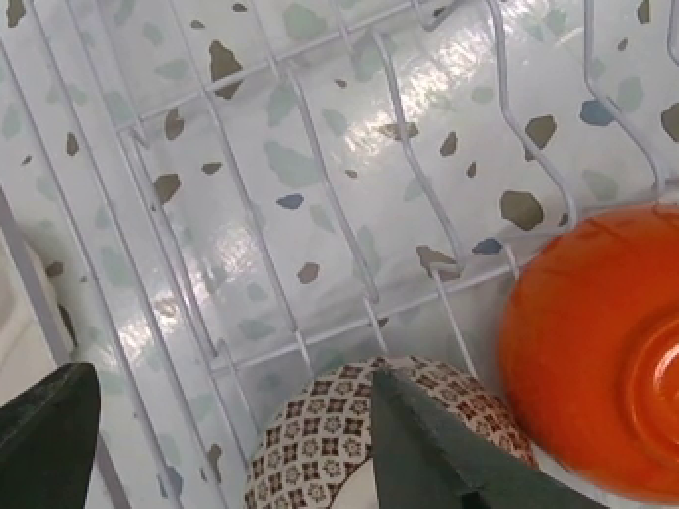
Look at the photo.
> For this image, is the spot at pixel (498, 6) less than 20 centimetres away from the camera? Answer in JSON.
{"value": false}
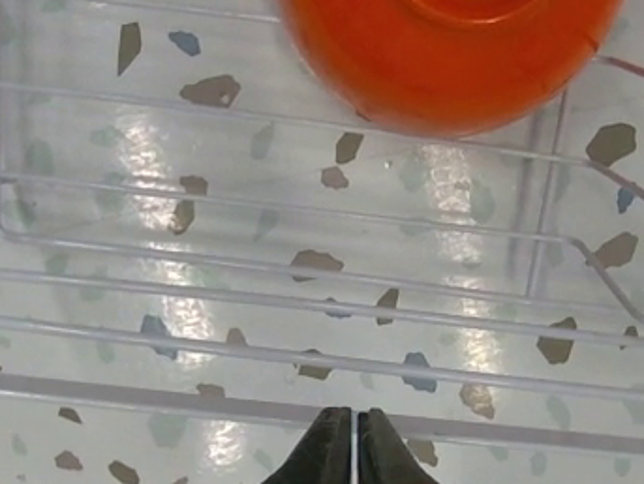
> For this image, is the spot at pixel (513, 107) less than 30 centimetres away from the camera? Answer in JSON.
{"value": true}
